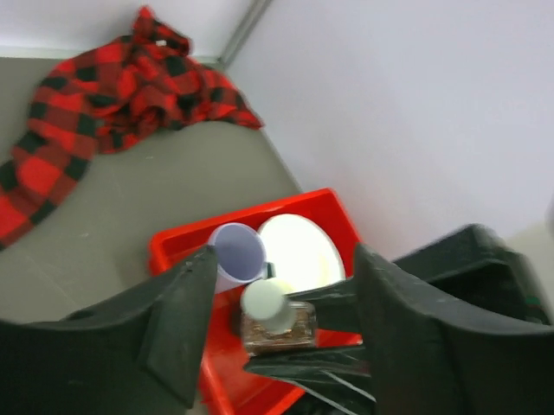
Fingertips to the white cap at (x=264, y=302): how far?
1.0 in

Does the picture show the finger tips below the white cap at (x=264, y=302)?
no

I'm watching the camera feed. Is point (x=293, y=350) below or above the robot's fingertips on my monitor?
below

